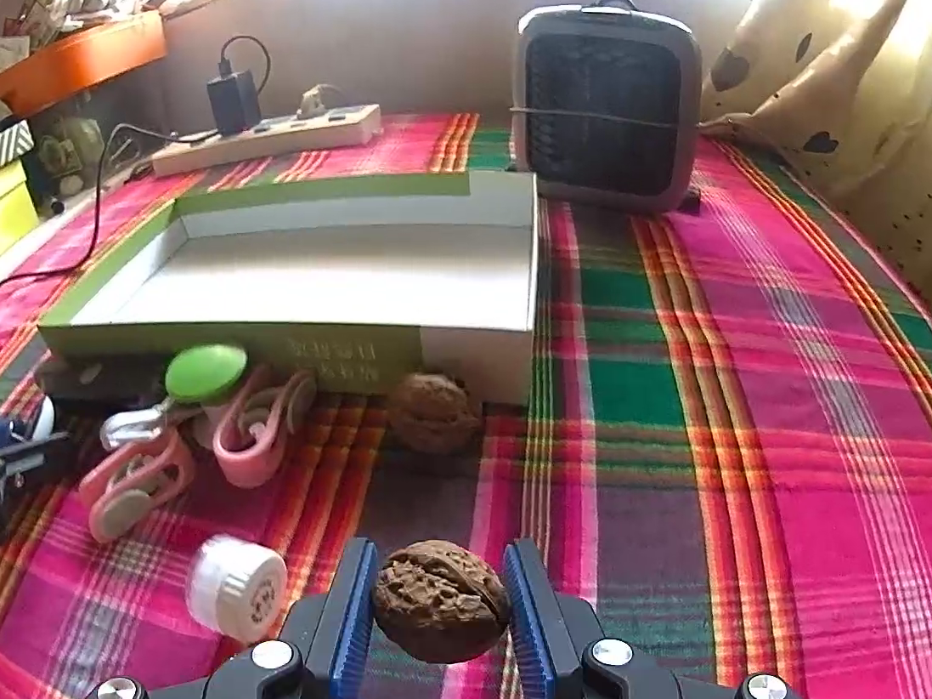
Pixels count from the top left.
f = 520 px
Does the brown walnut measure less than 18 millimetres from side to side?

No.

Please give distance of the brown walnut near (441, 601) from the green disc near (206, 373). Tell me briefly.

It comes to 123 millimetres.

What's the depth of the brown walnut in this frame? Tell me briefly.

Close to 96 millimetres.

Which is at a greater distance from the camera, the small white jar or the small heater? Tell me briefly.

That's the small heater.

